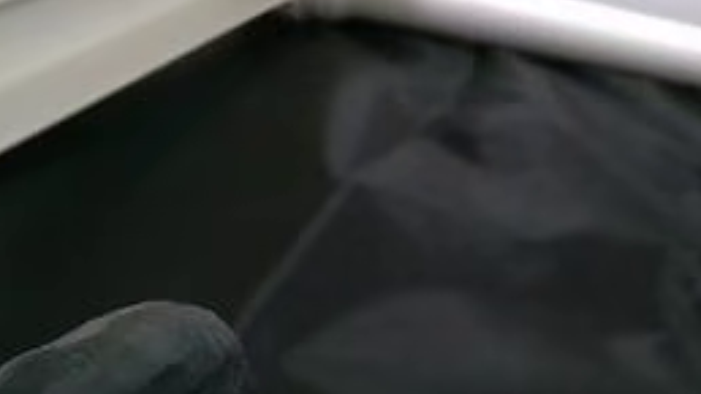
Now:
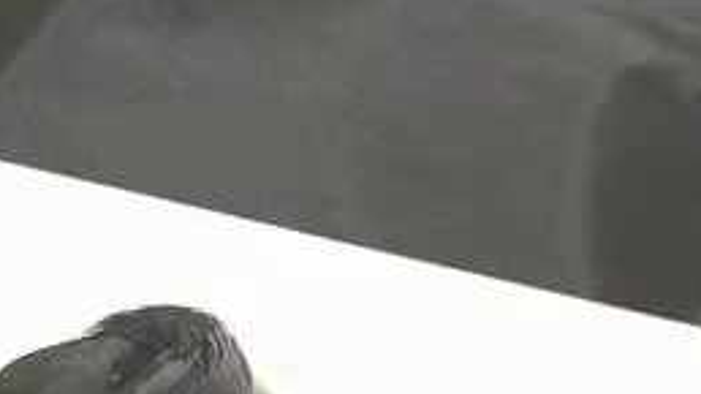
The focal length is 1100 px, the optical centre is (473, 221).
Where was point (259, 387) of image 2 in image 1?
out of view
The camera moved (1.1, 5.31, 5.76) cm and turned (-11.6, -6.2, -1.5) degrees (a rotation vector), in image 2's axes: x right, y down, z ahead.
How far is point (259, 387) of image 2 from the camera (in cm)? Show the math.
Match in image 1: out of view, so can't triangulate
Depth by eye ≈ 11.1 cm
